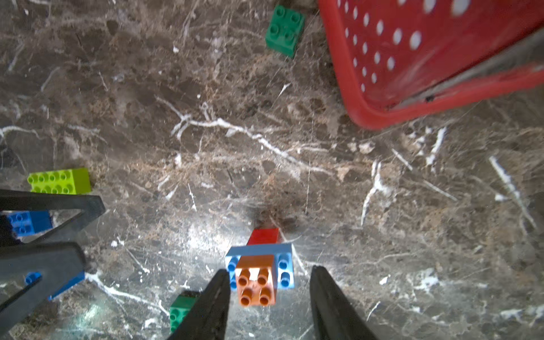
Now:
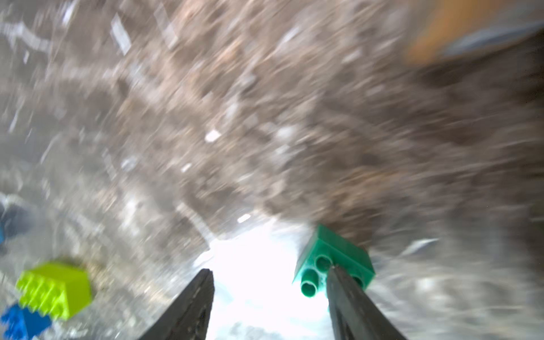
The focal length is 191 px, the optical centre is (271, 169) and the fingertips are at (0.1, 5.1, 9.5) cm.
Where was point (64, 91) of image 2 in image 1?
[63, 34]
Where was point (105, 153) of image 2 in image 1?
[99, 74]
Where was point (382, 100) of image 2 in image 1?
[261, 18]
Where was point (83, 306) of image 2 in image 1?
[86, 190]
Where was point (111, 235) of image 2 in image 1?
[106, 133]
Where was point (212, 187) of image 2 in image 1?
[178, 81]
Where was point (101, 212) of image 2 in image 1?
[97, 117]
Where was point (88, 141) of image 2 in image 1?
[85, 67]
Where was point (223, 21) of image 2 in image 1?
out of view
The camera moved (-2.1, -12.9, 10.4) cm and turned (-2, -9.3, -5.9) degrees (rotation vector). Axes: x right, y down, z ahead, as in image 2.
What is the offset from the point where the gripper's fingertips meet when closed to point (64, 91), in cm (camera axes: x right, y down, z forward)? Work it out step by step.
In image 1: (63, 34)
Lens distortion: small
Without the rotation = (63, 34) rotated by (2, 9.3, 5.9) degrees = (130, 26)
Shift in x = 130 - 64 = 66 px
Pixels from centre = 130 - 271 = -141 px
Depth = (focal length · move right - pixels from centre · move ahead) / shift = (191 · (-2.1) - (-141) · 10.4) / 66 = (-401.1 - (-1466.4)) / 66 = 1065.3 / 66 = 16.1 cm
Right of the camera ≈ -17.6 cm
Down from the camera ≈ -6.1 cm
Offset = (right, down, depth) - fingertips = (-17.6, -6.1, 16.1) - (0.1, 5.1, 9.5) = (-17.7, -11.2, 6.6) cm
Between the fingers? no
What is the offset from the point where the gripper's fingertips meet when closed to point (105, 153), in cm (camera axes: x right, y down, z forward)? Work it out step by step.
In image 1: (99, 74)
Lens distortion: small, but non-square pixels can throw off triangulation
Estimated depth ≈ 16.2 cm
Right of the camera = (x - centre x) · depth / focal length = (105 - 271) · 16.2 / 191 = -14.1 cm
Down from the camera = (y - centre y) · depth / focal length = (153 - 169) · 16.2 / 191 = -1.4 cm
Offset = (right, down, depth) - fingertips = (-14.1, -1.4, 16.2) - (0.1, 5.1, 9.5) = (-14.2, -6.5, 6.7) cm
Between the fingers? no
